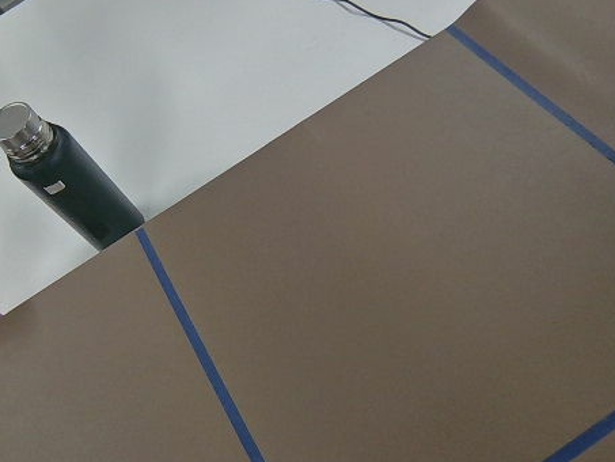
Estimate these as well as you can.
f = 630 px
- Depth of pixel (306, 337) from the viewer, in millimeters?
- about 555 mm
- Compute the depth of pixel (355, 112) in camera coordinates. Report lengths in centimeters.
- about 66.8 cm
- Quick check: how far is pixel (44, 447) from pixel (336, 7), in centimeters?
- about 68.4 cm
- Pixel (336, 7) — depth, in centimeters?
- about 91.1 cm
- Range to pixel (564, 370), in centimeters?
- about 49.3 cm
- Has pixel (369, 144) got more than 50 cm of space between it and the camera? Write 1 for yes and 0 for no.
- 1
